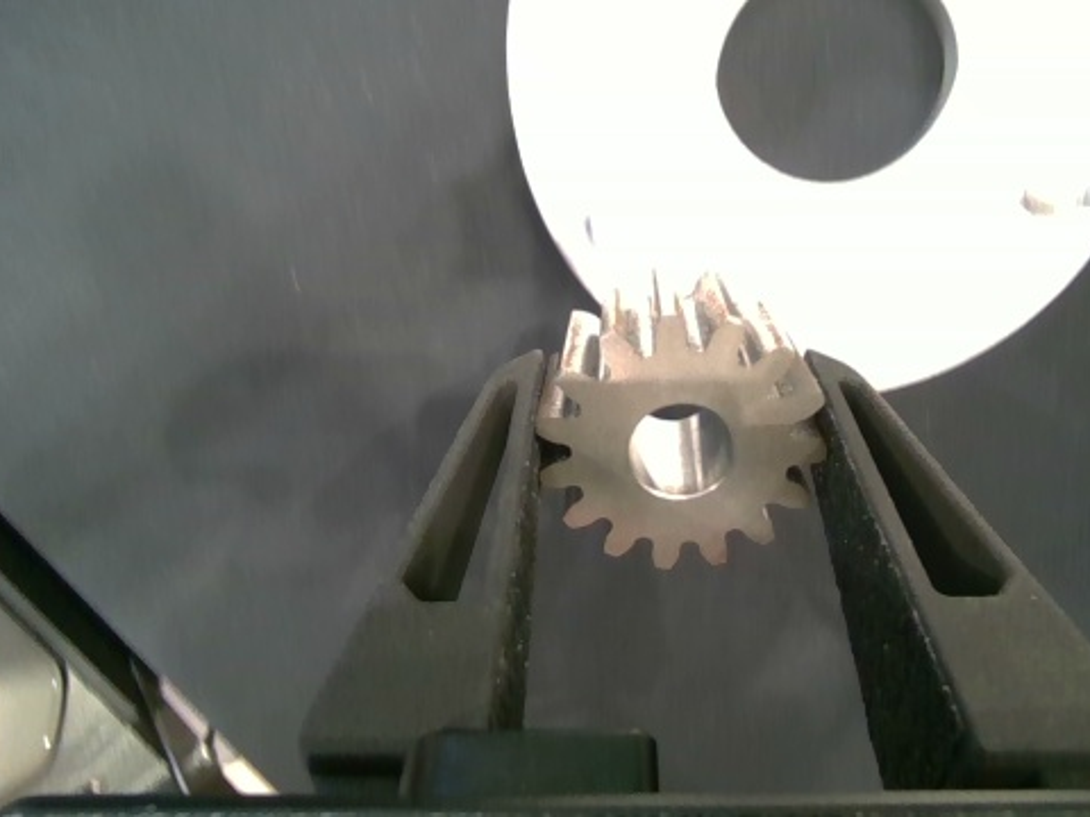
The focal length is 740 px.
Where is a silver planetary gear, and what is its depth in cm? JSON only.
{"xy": [680, 396], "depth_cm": 10.3}
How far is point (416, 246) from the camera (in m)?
0.173
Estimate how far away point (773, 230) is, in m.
0.160
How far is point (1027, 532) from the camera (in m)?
0.184
